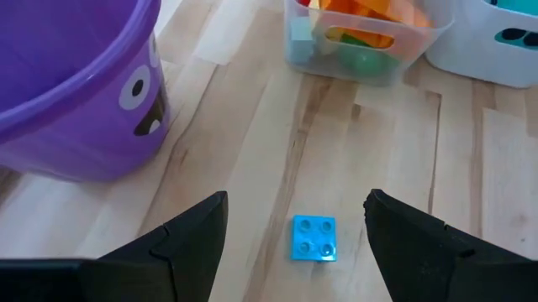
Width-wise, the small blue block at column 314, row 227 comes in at 3.2 centimetres.
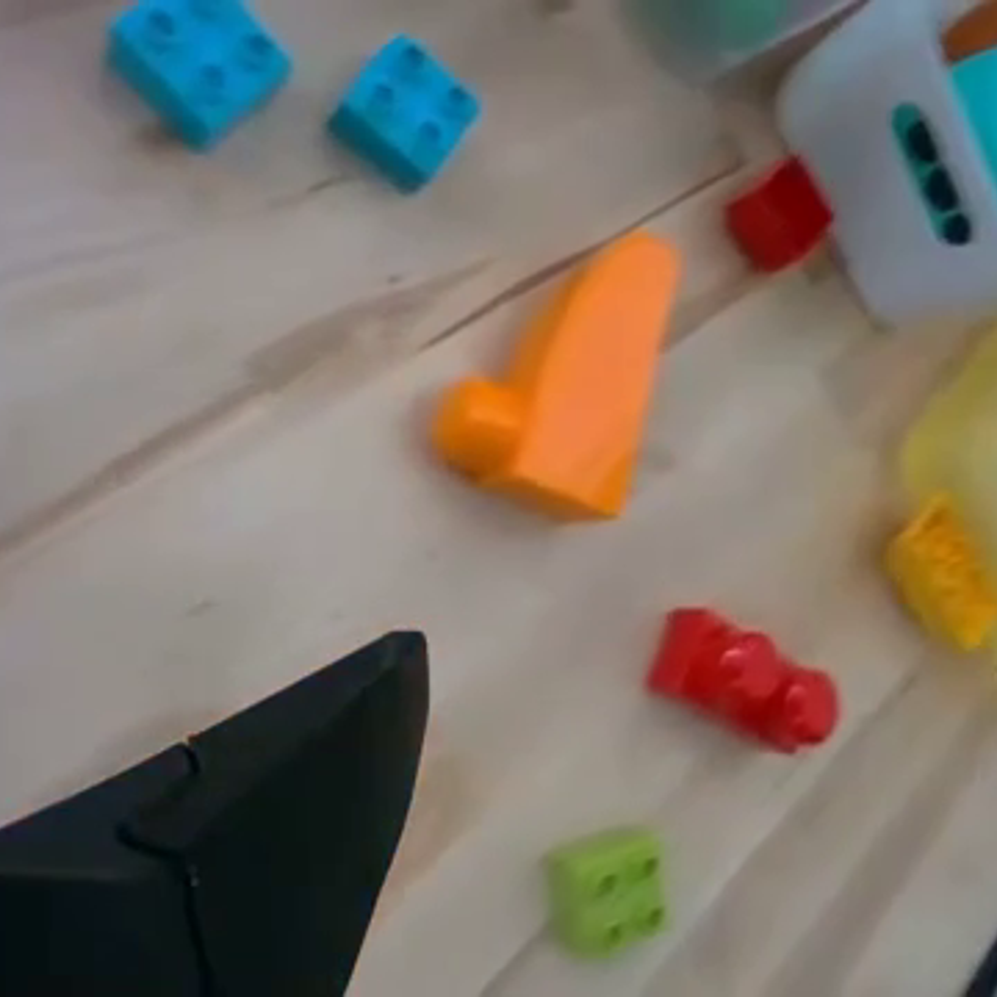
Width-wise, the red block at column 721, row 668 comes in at 3.3 centimetres.
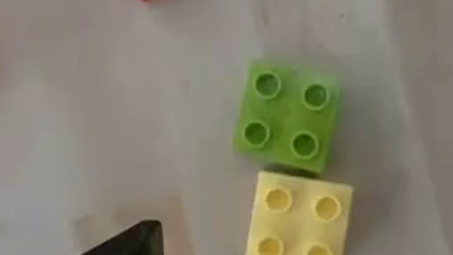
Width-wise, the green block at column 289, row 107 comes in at 3.1 centimetres.
